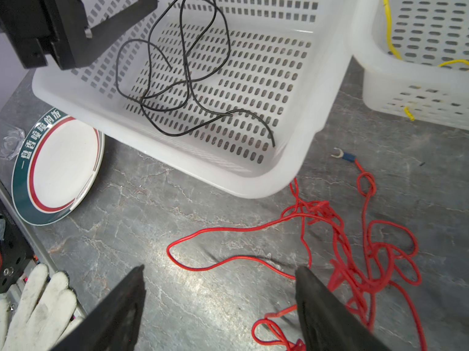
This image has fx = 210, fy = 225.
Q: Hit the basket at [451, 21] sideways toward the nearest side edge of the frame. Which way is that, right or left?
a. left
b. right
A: b.
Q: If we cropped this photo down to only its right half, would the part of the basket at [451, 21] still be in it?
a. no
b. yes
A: b.
